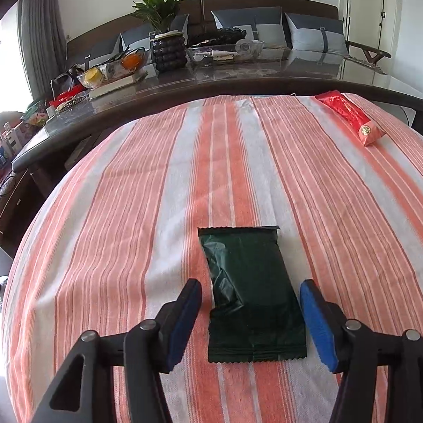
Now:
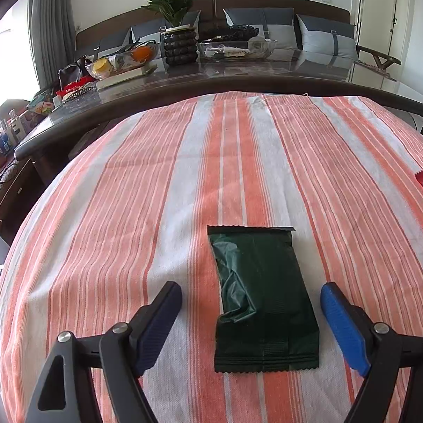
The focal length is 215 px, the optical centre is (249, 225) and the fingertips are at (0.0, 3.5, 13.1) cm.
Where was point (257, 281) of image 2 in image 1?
[245, 277]
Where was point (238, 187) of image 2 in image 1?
[226, 190]
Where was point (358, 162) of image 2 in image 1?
[344, 160]
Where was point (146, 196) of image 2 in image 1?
[141, 203]
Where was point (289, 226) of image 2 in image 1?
[274, 224]
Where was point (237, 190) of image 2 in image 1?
[226, 194]
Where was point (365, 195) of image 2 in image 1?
[351, 191]
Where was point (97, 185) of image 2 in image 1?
[95, 195]
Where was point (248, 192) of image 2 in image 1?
[236, 195]
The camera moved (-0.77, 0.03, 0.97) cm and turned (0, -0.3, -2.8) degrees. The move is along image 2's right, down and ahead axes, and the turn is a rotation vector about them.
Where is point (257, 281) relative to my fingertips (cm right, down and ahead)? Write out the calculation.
Same point in image 1: (245, 277)
Lens distortion: too large to triangulate
Estimated depth ≈ 10.4 cm
Right of the camera = (x − centre x) × depth / focal length = (257 − 249) × 10.4 / 215 = 0.4 cm
Down from the camera = (y − centre y) × depth / focal length = (281 − 225) × 10.4 / 215 = 2.7 cm
Offset = (right, down, depth) − fingertips = (0.4, 2.7, 10.4) − (0.0, 3.5, 13.1) = (0.4, -0.8, -2.7) cm
Between the fingers? maybe
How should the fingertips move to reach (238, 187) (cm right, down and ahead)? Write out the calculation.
Same point in image 1: (226, 190)
Lens distortion: small
With the camera's turn undone = (226, 190) rotated by (0, 0.3, 2.8) degrees = (229, 189)
Shift in x = 229 − 238 = -9 px, too small to triangulate
Estimated depth ≈ 16.8 cm
Right of the camera = (x − centre x) × depth / focal length = (238 − 249) × 16.8 / 215 = -0.9 cm
Down from the camera = (y − centre y) × depth / focal length = (187 − 225) × 16.8 / 215 = -3.0 cm
Offset = (right, down, depth) − fingertips = (-0.9, -3.0, 16.8) − (0.0, 3.5, 13.1) = (-0.9, -6.5, 3.7) cm
Between the fingers? no
